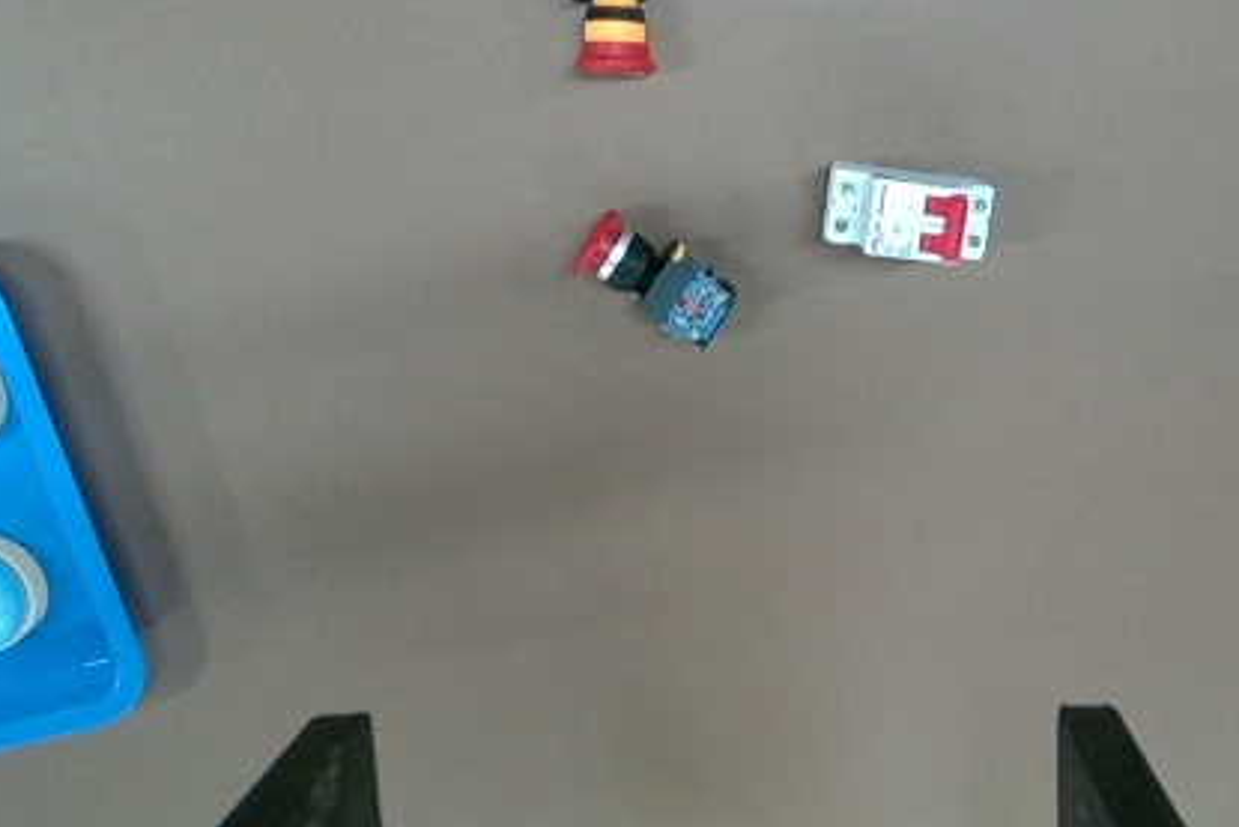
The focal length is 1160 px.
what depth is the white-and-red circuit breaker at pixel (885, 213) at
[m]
0.53
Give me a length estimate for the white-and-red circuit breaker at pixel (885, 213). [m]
0.08
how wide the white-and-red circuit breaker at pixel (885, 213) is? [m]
0.04
